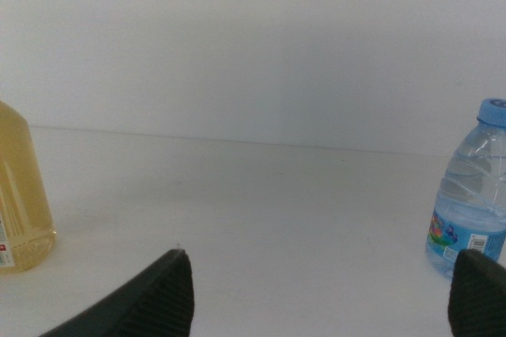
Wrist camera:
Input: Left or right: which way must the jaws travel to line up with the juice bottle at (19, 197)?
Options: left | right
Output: left
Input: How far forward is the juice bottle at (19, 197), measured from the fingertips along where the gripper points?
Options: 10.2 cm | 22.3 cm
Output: 22.3 cm
